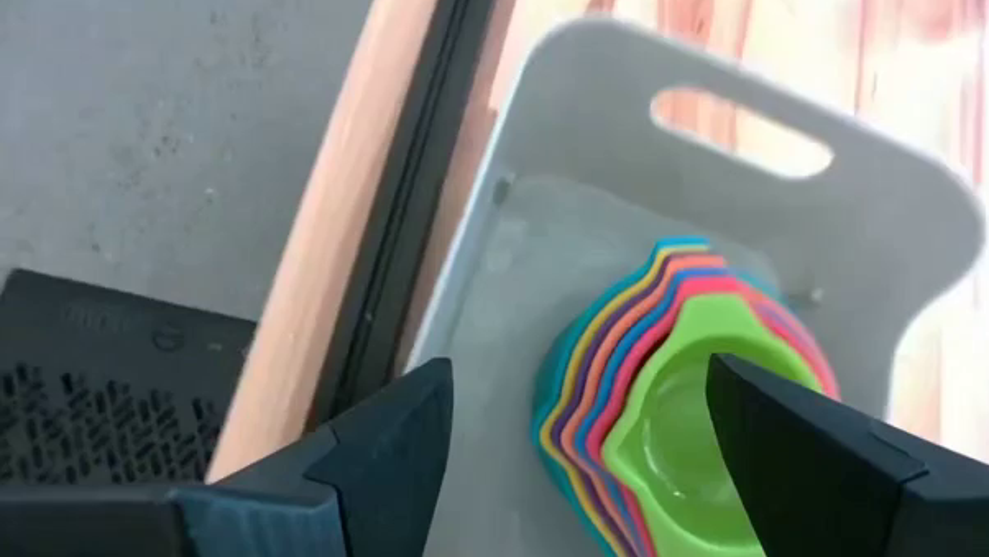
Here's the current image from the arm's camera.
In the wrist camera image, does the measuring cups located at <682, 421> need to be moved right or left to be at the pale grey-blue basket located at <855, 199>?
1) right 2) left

1) right

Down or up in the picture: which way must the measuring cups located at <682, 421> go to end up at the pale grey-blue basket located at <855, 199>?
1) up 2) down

1) up

